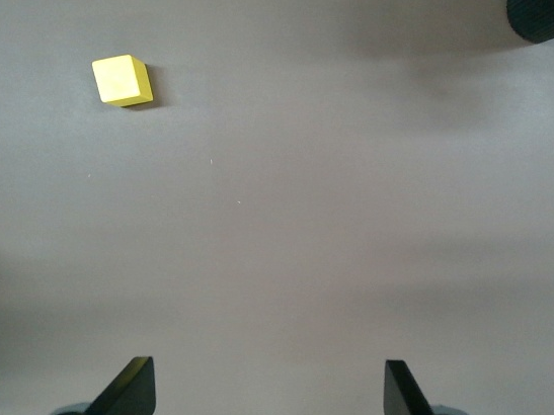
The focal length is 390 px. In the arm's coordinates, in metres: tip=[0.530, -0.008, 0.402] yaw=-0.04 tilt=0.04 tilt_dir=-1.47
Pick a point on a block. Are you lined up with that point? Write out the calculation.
Block: pixel (122, 76)
Spot straight below the gripper: (287, 225)
Offset right in the picture ≈ -0.196 m
Offset up in the picture ≈ 0.196 m
Picture right, in the arm's axes = (cos(yaw), sin(yaw)) = (cos(-0.04), sin(-0.04)) = (0.999, -0.040)
Picture up, in the arm's axes = (-sin(yaw), cos(yaw)) = (0.040, 0.999)
Move = offset right × picture right + offset up × picture up = -0.196 × (0.999, -0.040) + 0.196 × (0.040, 0.999) = (-0.188, 0.204) m
New position = tip + move = (0.530, -0.008) + (-0.188, 0.204) = (0.342, 0.196) m
Length of the move = √((-0.188)² + 0.204²) = 0.277 m
Lined up (within 0.02 m)? 0.277 ≥ 0.02, so no
